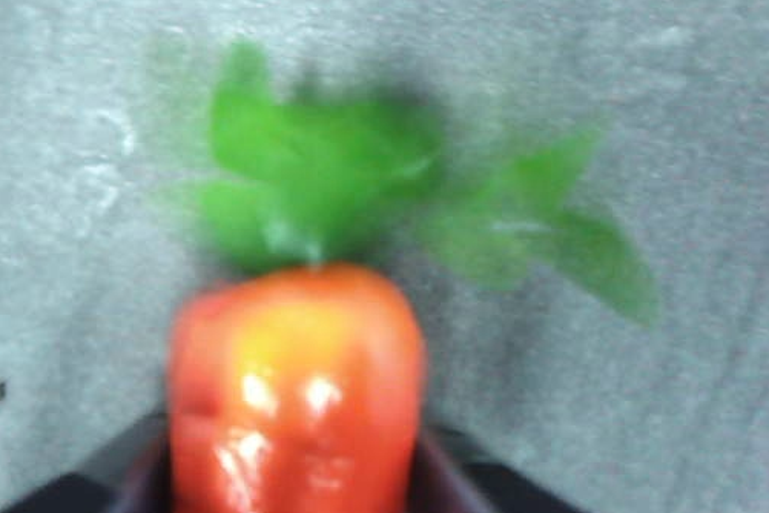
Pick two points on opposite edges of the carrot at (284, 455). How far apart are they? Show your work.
Actual size ≈ 3.6 cm
Edge pixels: (172, 455), (412, 455)
Size in pixels = 412 - 172 = 240 px
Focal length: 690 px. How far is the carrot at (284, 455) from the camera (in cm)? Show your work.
Distance = focal length · actual size / size in pixels = 690 · 3.6 / 240 = 10.3 cm
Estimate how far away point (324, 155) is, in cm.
12.5
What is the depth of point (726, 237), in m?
0.139
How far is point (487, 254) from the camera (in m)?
0.140
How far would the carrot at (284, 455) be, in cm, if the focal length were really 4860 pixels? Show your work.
Distance = focal length · actual size / size in pixels = 4860 · 3.6 / 240 = 72.9 cm
